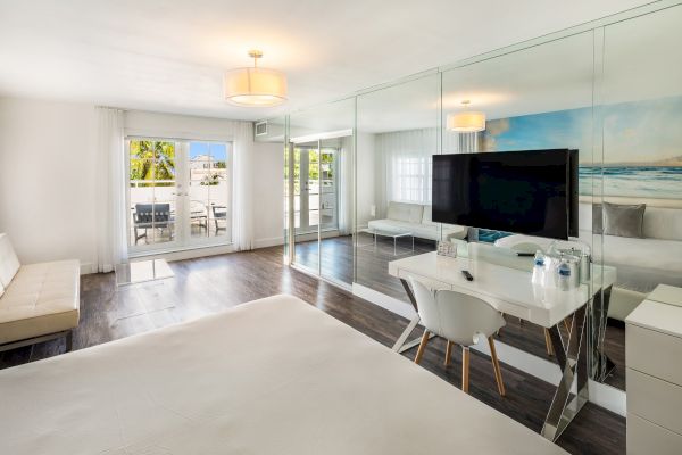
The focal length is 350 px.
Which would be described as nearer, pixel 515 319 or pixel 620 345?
pixel 620 345

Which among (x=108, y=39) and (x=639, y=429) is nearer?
(x=639, y=429)

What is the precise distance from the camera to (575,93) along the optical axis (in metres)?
2.23

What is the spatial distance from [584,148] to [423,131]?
1361 millimetres

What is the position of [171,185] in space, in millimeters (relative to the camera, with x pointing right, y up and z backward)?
(-2877, 703, -5969)

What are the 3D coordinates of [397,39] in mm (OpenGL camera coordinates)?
(414, 1383, -2592)

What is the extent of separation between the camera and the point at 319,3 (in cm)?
211

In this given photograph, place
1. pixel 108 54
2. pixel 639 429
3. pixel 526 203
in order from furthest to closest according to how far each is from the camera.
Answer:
pixel 108 54 → pixel 526 203 → pixel 639 429

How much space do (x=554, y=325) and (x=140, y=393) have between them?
216cm

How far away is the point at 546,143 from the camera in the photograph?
7.66 feet

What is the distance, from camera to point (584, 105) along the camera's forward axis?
2.18m

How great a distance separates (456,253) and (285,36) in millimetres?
2144

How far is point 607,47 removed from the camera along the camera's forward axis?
6.97 feet

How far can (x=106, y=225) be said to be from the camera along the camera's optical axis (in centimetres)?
518

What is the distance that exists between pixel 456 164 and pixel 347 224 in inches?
83.8

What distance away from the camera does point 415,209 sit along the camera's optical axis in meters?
3.48

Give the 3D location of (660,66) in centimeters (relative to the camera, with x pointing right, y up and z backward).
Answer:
(174, 87, -192)

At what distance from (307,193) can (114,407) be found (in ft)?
16.5

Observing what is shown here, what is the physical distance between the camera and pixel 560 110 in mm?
2283

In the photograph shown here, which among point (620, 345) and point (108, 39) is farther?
point (108, 39)

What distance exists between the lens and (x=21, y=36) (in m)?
2.57

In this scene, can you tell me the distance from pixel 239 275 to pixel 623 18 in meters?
4.75

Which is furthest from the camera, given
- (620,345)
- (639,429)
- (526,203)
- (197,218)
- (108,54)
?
(197,218)
